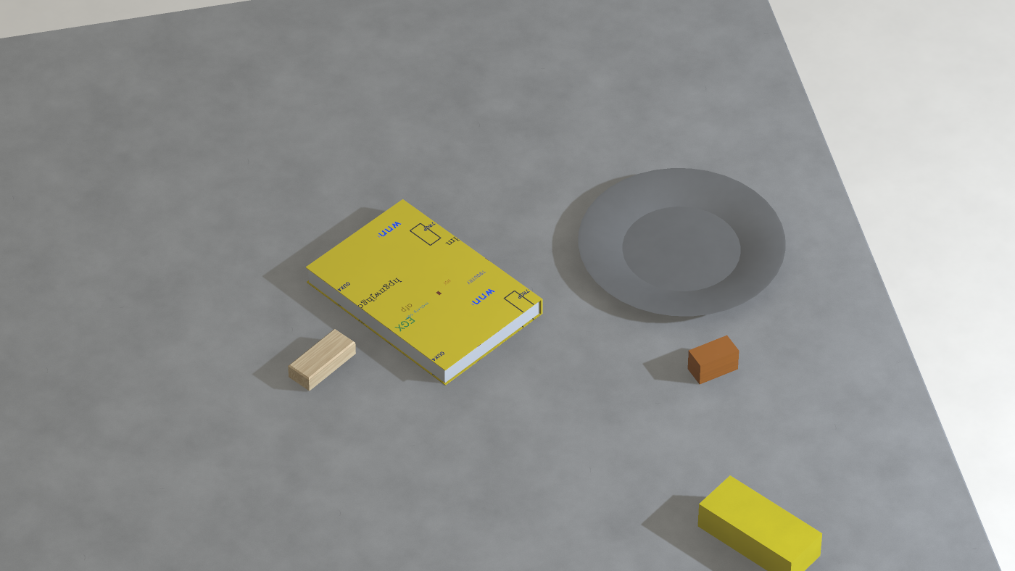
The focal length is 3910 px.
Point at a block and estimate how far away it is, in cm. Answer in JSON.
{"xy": [713, 359], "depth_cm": 377.7}
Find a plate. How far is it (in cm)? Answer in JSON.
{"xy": [681, 242], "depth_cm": 391.8}
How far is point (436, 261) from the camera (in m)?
3.875
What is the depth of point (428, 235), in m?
3.900
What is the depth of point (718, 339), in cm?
379.5
